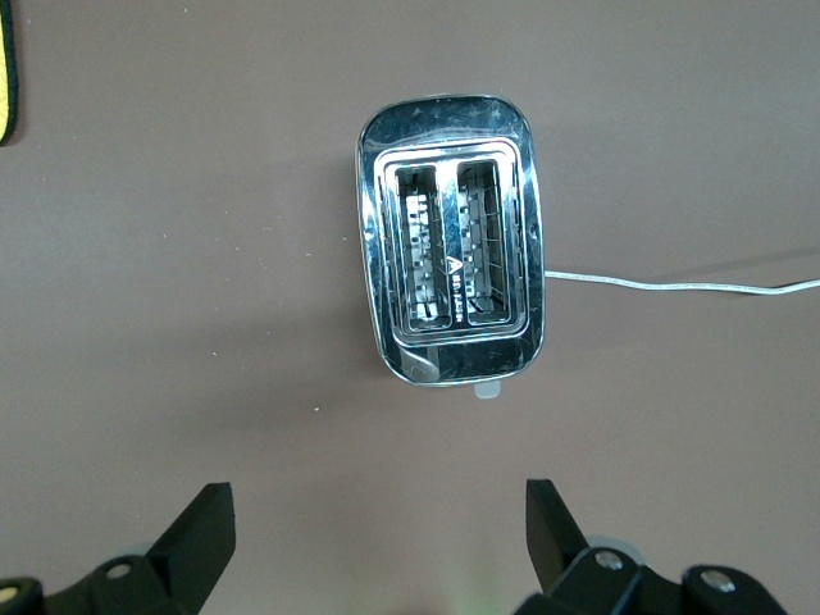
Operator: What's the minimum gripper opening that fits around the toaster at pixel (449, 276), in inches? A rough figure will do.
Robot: Approx. 6 inches.
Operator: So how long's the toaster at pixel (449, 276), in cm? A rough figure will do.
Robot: Approx. 25 centimeters.
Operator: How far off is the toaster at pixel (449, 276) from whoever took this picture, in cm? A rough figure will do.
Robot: Approx. 44 centimeters.
